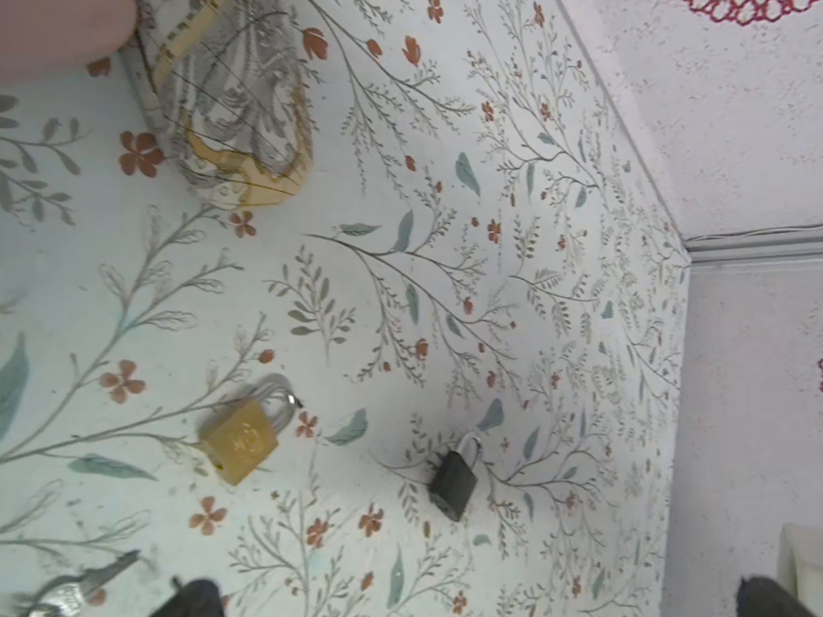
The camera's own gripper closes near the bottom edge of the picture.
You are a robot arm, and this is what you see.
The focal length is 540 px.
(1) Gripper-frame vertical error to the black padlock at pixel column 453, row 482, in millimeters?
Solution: Move 156 mm down.
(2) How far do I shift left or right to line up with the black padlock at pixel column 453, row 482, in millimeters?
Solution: It comes to 17 mm left.
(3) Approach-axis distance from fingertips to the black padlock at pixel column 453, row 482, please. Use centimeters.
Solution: Roughly 19.0 cm ahead of the tips.
